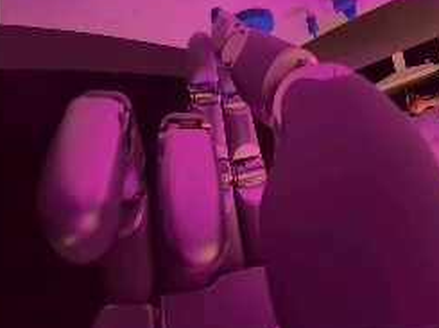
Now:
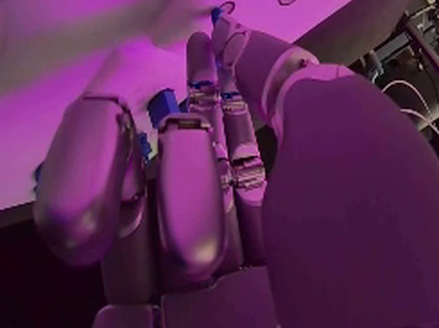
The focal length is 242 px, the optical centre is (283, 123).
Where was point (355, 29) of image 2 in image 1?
out of view
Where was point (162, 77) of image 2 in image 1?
out of view
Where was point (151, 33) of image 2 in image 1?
out of view
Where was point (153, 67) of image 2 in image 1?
out of view
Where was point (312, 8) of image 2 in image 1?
out of view
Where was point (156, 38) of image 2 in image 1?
out of view
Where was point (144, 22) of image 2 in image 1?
out of view
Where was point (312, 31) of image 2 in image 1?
out of view
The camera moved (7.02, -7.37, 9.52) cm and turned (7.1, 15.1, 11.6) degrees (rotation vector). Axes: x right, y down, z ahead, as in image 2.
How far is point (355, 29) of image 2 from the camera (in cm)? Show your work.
In image 1: out of view, so can't triangulate
Depth ≈ 37.2 cm
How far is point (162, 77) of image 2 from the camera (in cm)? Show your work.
In image 1: out of view, so can't triangulate
Depth ≈ 16.1 cm
